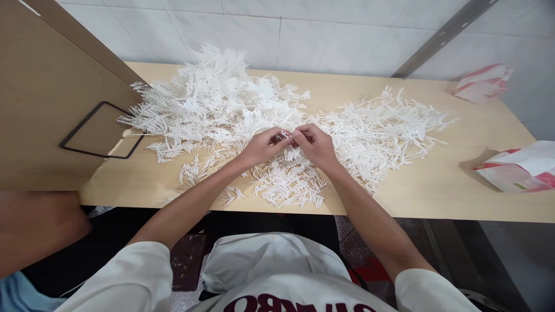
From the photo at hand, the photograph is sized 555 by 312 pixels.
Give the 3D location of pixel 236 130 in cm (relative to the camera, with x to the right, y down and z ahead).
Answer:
(-8.8, -8.6, 34.2)

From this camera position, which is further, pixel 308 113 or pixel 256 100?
pixel 308 113

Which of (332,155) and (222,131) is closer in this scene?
(332,155)

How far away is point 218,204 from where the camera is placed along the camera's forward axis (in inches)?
11.80

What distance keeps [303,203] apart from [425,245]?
1.485 meters

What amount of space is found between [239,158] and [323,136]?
0.166 meters

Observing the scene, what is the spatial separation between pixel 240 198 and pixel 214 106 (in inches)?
10.61

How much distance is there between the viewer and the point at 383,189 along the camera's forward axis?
328 mm

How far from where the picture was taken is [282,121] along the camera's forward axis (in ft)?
0.969

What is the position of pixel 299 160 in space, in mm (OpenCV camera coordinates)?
(62, 14, 308)

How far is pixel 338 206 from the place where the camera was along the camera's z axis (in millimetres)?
306

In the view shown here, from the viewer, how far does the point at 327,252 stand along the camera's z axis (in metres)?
0.381

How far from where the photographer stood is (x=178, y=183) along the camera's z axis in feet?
1.038

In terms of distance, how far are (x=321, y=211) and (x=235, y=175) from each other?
0.213 meters

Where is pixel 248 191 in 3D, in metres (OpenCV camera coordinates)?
(-0.053, 0.105, 0.313)

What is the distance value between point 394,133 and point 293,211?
360 millimetres

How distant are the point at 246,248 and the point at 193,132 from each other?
0.394m

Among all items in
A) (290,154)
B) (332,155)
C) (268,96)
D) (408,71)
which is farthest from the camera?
(408,71)

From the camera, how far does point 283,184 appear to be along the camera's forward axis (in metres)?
0.316

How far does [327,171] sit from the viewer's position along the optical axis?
26.5 cm

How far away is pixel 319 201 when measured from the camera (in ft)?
1.011

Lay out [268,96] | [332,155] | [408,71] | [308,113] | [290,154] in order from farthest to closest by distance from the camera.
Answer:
1. [408,71]
2. [308,113]
3. [268,96]
4. [290,154]
5. [332,155]

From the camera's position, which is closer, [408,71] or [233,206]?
[233,206]
